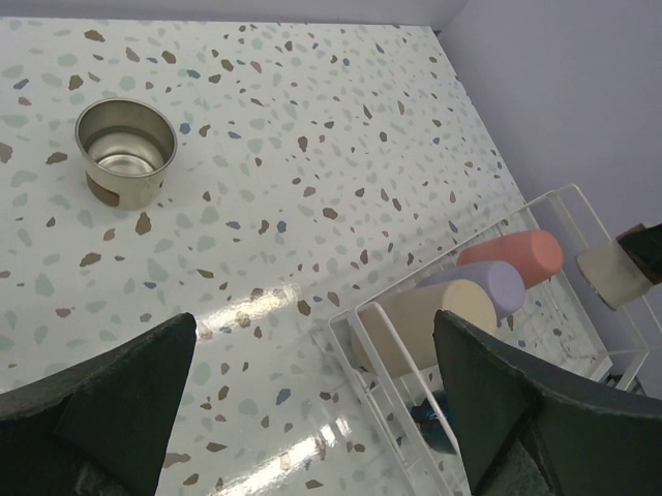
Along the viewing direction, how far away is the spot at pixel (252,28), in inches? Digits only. 22.0
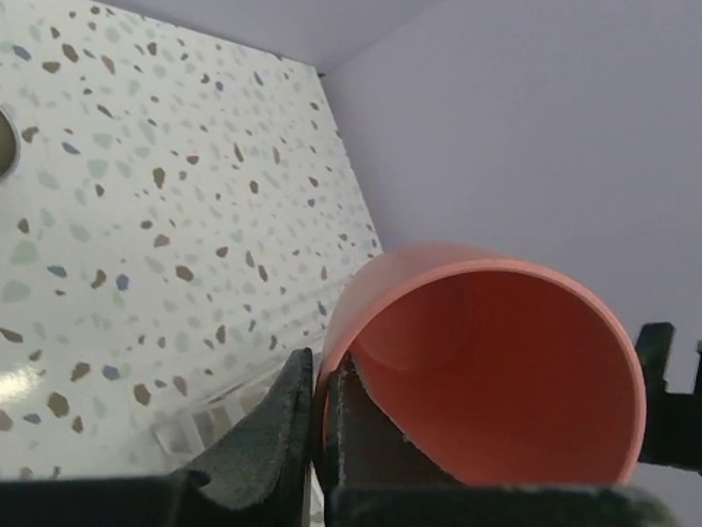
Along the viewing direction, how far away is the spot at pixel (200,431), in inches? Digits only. 20.2
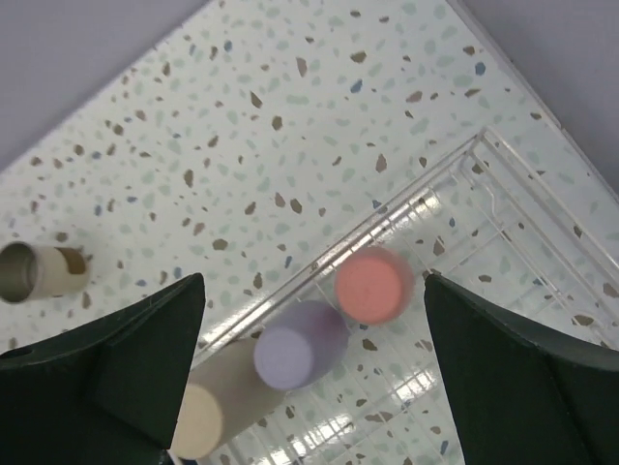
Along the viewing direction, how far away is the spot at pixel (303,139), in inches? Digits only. 19.1
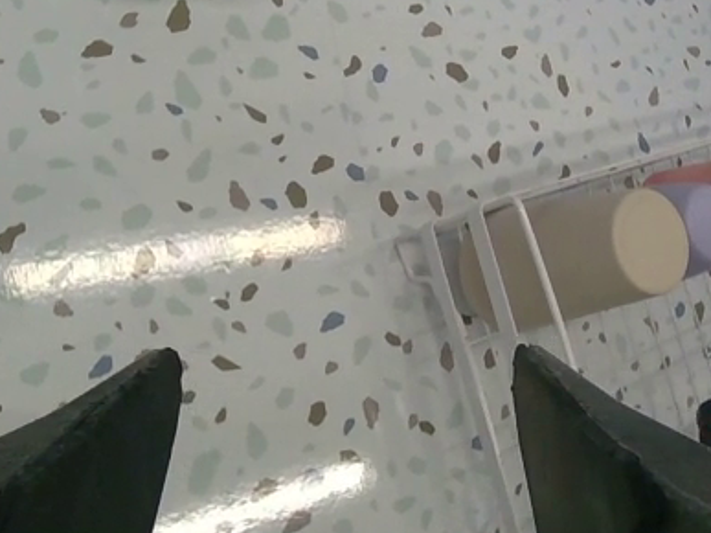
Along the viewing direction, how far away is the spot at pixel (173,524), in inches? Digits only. 16.8
